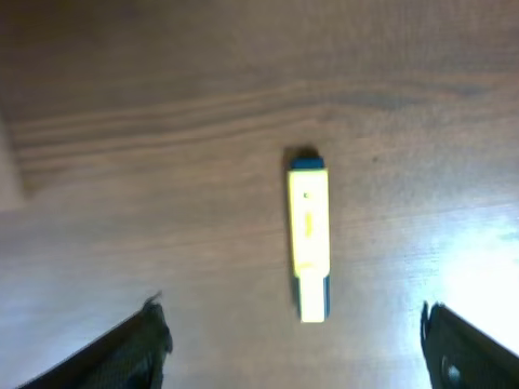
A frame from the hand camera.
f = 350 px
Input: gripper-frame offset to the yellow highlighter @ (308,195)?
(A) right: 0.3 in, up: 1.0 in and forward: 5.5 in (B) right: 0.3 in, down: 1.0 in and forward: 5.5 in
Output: (B) right: 0.3 in, down: 1.0 in and forward: 5.5 in
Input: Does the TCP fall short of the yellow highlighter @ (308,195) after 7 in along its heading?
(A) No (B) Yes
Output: (A) No
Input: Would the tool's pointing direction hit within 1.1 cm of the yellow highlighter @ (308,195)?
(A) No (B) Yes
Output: (A) No
